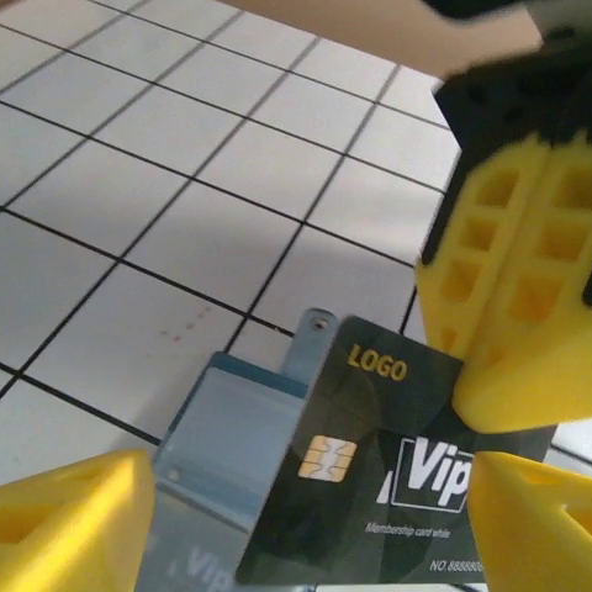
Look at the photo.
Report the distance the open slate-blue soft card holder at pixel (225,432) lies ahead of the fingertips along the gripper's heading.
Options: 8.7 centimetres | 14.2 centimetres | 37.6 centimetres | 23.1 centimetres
14.2 centimetres
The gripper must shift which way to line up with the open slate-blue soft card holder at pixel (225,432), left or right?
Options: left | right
left
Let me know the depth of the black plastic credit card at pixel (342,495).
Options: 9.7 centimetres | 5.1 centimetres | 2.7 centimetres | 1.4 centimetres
9.7 centimetres
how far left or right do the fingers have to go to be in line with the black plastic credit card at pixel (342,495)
right 0.7 centimetres
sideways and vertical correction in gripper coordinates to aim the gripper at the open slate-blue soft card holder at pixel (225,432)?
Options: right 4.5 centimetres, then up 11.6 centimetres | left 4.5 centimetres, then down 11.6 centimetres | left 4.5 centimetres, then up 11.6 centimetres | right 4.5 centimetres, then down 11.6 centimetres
left 4.5 centimetres, then down 11.6 centimetres
